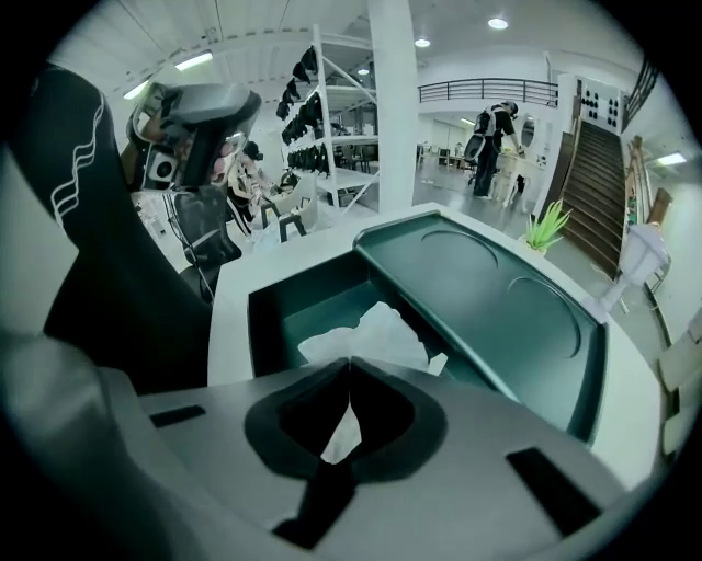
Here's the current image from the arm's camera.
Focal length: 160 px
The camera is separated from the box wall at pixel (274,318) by 7.1 in.
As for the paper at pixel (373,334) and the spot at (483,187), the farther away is the spot at (483,187).
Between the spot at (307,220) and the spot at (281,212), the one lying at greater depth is the spot at (281,212).
